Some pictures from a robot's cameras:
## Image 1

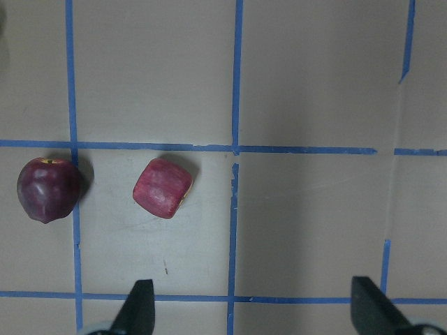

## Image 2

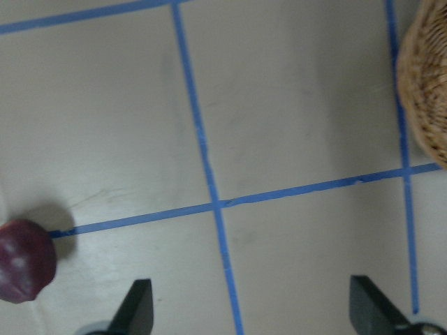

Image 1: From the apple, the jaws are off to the right as seen in the photo.
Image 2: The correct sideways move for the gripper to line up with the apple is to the left.
